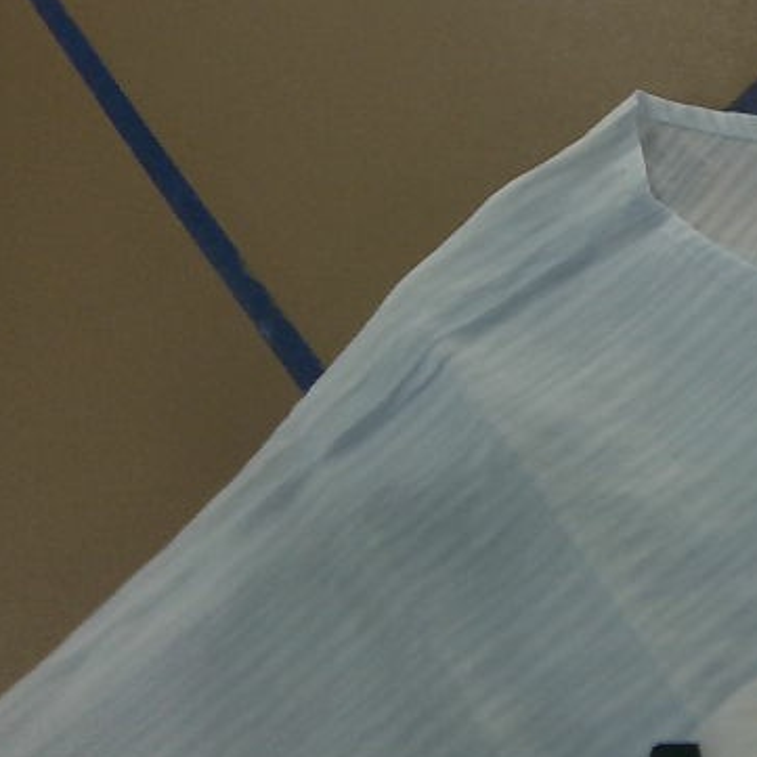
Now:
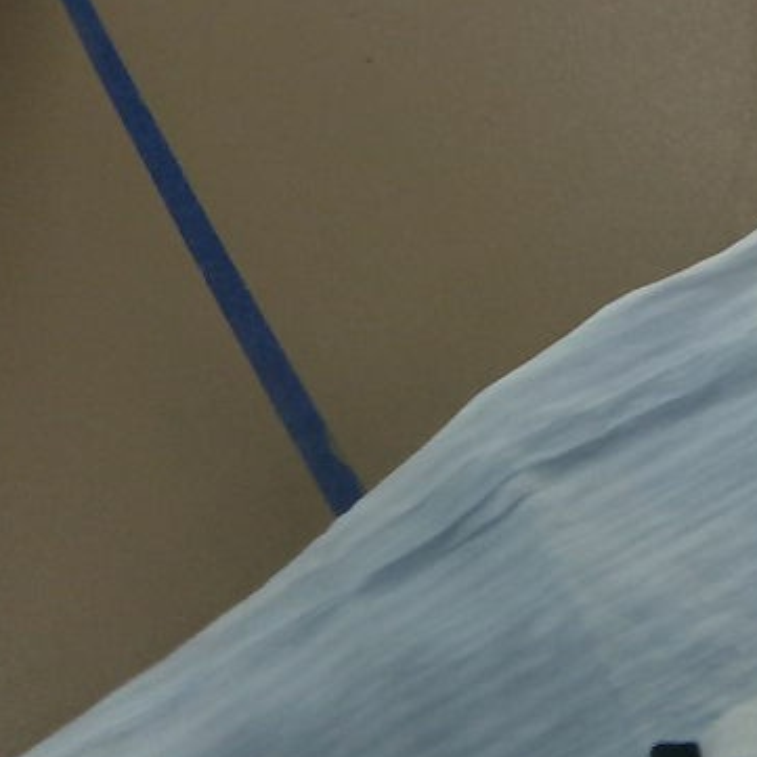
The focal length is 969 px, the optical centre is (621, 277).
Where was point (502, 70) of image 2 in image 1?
out of view
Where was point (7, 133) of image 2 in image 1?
out of view
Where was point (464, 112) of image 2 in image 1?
[341, 1]
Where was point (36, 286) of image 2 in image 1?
out of view
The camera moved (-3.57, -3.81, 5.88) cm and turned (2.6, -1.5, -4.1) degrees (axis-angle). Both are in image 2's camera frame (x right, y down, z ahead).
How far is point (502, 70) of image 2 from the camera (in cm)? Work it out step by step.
In image 1: out of view, so can't triangulate
Depth by eye: about 28.6 cm
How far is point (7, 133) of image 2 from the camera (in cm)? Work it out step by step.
In image 1: out of view, so can't triangulate
Depth by eye: about 34.4 cm
